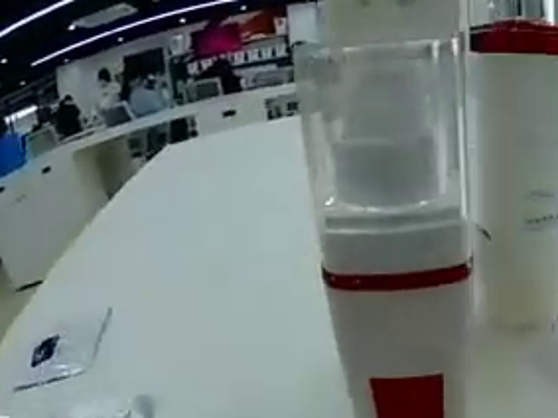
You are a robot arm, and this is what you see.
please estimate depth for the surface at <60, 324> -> Maybe 262 mm.
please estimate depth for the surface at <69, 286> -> Maybe 320 mm.
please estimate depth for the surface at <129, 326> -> Maybe 237 mm.
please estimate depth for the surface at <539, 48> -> Maybe 121 mm.
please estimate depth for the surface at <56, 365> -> Maybe 214 mm.
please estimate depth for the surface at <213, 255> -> Maybe 306 mm.
